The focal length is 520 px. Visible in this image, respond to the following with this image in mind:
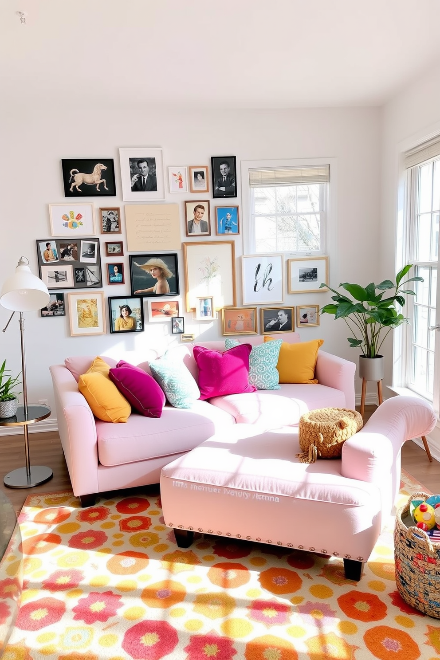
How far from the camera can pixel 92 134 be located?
422 cm

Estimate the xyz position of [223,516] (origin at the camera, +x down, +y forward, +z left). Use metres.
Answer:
(0.87, 2.41, -0.02)

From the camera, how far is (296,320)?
4715 millimetres

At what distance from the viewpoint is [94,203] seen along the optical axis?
4.30 meters

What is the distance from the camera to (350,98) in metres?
4.30

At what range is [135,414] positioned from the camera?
133 inches

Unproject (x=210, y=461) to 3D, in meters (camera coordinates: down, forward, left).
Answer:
(0.64, 2.51, 0.04)

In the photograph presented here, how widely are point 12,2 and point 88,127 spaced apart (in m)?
1.76

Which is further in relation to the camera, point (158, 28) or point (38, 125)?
point (38, 125)

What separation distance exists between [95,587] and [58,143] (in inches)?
132

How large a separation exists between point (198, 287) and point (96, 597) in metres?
2.78

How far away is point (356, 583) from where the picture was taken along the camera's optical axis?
2.24m

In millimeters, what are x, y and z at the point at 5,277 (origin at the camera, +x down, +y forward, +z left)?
(-430, 4258, 1773)

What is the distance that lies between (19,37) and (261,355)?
8.42 ft

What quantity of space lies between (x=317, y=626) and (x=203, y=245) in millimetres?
3155

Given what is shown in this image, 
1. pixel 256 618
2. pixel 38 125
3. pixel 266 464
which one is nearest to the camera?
pixel 256 618

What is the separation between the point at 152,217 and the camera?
4375 mm

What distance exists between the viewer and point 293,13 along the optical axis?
2.72m

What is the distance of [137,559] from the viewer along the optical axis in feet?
8.11

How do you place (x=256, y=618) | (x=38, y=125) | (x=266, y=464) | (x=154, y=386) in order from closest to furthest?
(x=256, y=618)
(x=266, y=464)
(x=154, y=386)
(x=38, y=125)

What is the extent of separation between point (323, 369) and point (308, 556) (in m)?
1.79

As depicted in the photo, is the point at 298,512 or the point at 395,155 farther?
the point at 395,155

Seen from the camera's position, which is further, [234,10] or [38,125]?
[38,125]
